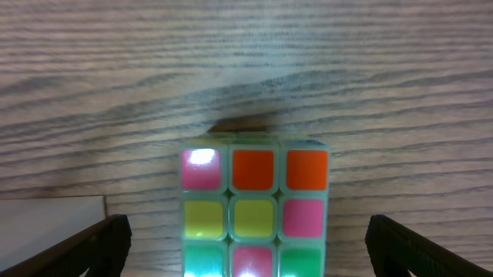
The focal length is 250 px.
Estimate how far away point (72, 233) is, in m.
0.154
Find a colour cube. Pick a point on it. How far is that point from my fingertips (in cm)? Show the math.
Where the fingertips would meet: pixel (243, 229), depth ≈ 9.5 cm
Colour cube: pixel (254, 173), depth ≈ 9.0 cm
Forward = object depth − fingertip depth = 9.0 − 9.5 = -0.5 cm
Right of the fingertips ≈ 0.4 cm
Down from the fingertips ≈ -2.2 cm
Straight-line distance = √(forward² + right² + down²) = √((-0.5)² + 0.4² + (-2.2)²) = 2.3 cm
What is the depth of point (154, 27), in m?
0.140
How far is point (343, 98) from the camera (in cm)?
14.1
